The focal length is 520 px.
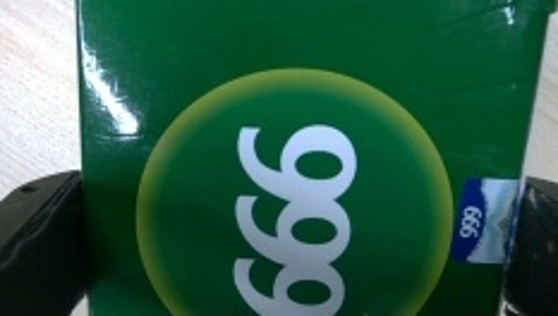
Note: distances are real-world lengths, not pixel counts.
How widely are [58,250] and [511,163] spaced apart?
0.234 ft

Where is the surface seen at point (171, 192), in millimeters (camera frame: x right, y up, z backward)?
(-18, -6, -84)

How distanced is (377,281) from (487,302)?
0.74 inches

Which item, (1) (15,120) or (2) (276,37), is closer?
(2) (276,37)

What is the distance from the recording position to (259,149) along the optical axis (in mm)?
83

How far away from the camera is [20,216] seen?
0.07 metres

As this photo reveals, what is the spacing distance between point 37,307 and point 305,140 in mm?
47

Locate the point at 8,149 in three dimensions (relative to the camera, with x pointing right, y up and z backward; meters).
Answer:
(-0.087, 0.003, -0.161)

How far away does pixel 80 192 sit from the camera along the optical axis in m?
0.09

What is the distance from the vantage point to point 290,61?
0.08 meters

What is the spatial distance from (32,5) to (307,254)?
0.12 metres

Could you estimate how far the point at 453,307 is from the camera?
88mm

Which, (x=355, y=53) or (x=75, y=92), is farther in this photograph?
(x=75, y=92)

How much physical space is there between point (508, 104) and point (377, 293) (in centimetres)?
3.6

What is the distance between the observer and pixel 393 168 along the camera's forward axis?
0.08 m

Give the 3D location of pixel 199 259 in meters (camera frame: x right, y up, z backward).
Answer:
(-0.013, -0.017, -0.086)

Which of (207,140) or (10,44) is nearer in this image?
(207,140)

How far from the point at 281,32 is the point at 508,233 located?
0.160 feet

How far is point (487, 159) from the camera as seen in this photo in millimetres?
83

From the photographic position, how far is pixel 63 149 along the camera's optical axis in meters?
0.16

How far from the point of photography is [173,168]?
0.08m
